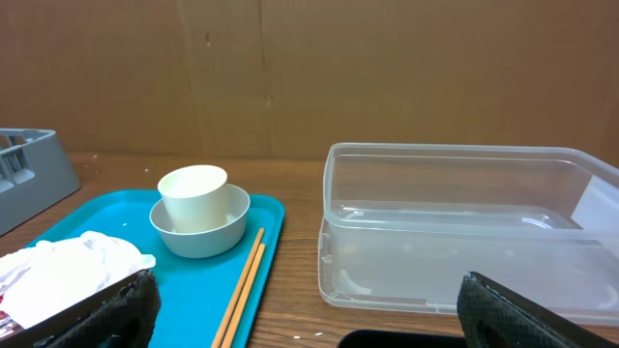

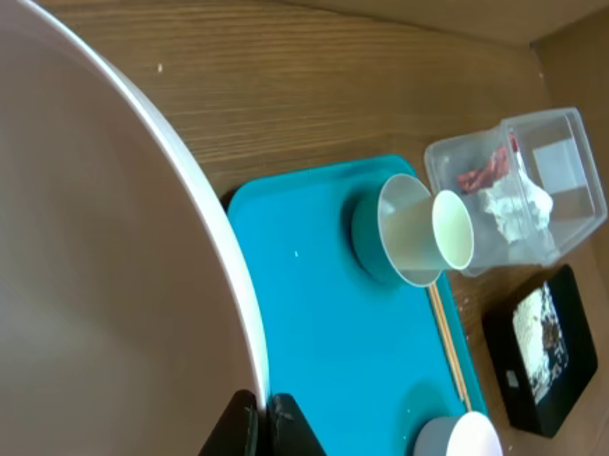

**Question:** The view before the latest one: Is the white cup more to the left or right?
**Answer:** Left

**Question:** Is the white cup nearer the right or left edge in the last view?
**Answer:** Right

